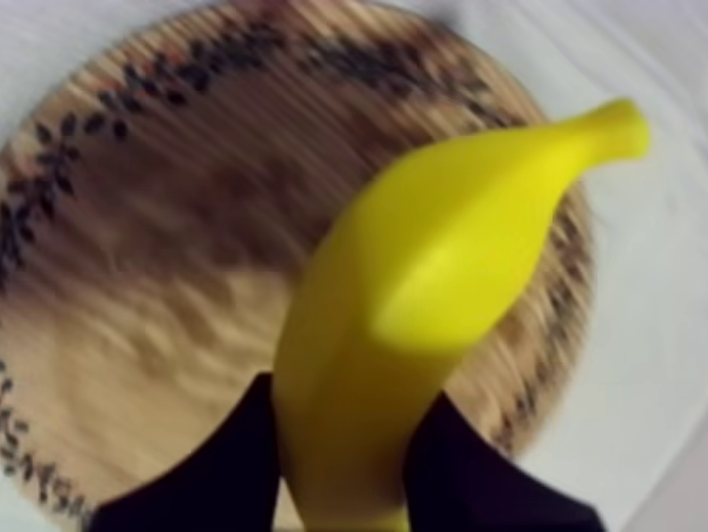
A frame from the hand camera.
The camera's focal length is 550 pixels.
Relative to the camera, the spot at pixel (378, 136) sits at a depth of 0.21 metres.
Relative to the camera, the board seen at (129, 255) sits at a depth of 0.20 metres.
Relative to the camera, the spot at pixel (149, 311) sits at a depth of 0.21 metres.
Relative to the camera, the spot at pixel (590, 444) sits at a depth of 0.33 metres.
